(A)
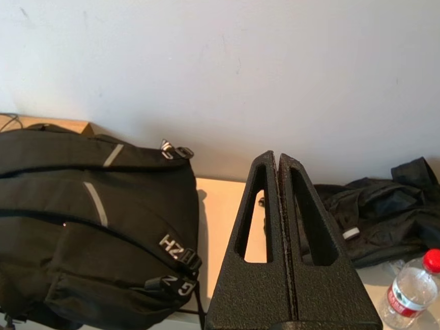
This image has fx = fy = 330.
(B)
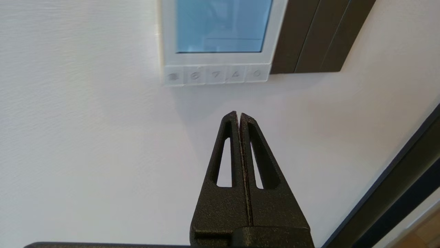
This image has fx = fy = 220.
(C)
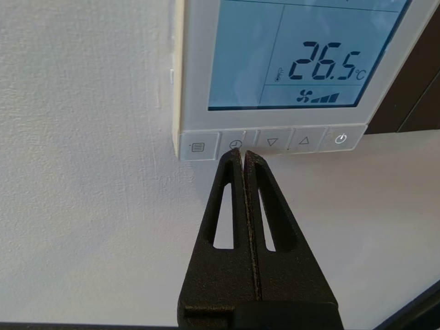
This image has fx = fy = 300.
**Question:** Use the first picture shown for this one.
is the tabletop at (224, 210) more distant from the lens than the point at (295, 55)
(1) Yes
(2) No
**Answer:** 1

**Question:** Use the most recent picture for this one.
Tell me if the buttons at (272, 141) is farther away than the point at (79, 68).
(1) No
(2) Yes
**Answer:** 2

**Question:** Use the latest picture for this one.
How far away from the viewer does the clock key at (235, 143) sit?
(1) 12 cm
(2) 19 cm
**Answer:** 1

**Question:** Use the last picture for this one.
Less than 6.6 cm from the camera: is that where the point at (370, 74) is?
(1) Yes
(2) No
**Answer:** 2

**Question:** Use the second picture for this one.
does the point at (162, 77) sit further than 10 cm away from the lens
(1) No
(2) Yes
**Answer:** 2

